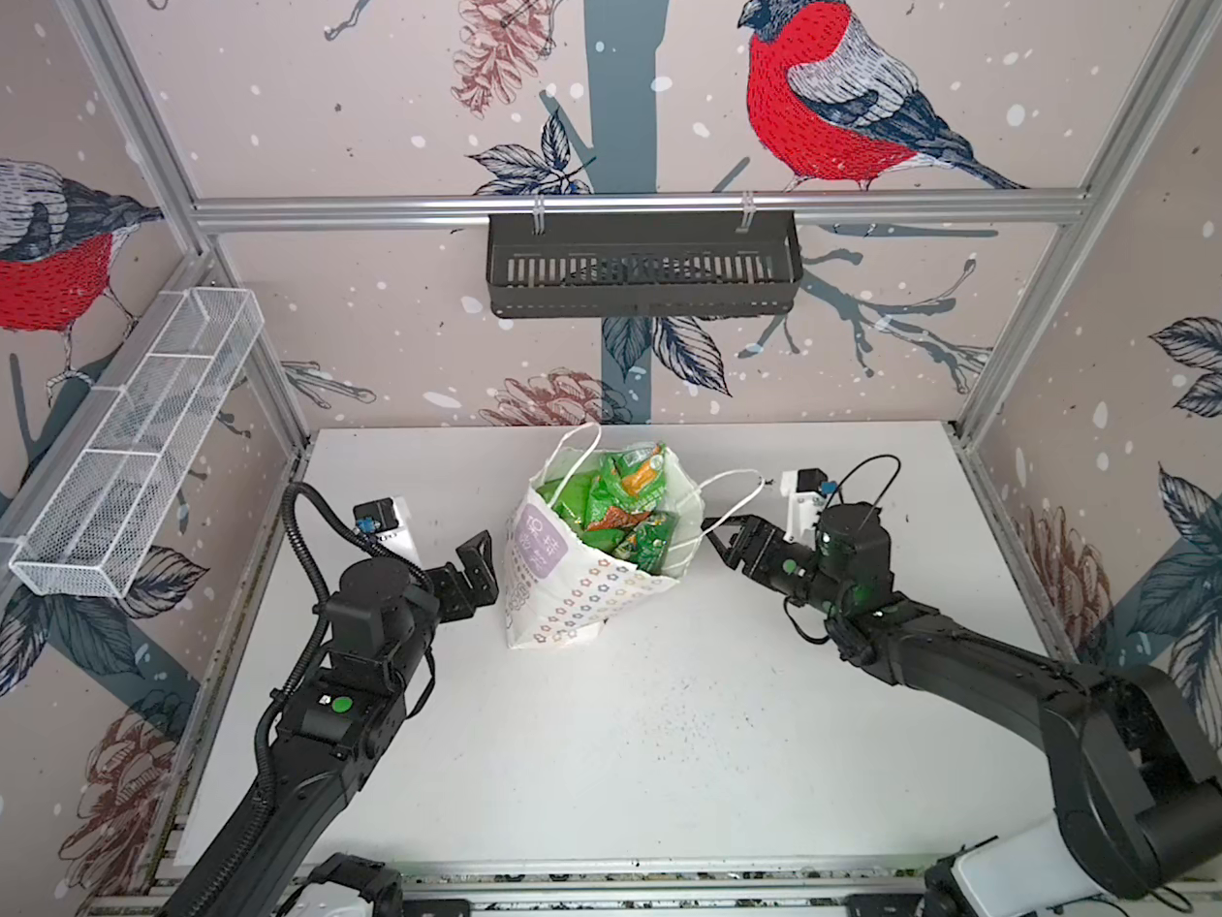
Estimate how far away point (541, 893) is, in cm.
78.1
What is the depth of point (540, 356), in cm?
115.0
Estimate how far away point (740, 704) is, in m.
0.917
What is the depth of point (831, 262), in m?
1.031
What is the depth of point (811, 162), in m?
0.928
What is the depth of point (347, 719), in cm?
55.7
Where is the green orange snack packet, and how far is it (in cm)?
(634, 484), 88.4 cm
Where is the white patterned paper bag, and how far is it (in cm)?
(592, 529), 87.0 cm
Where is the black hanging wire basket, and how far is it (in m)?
(587, 266), 1.076 m
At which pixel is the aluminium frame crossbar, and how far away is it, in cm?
(217, 210), 93.5 cm
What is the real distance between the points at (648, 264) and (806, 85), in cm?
31.1
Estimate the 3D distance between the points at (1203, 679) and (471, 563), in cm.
80.9
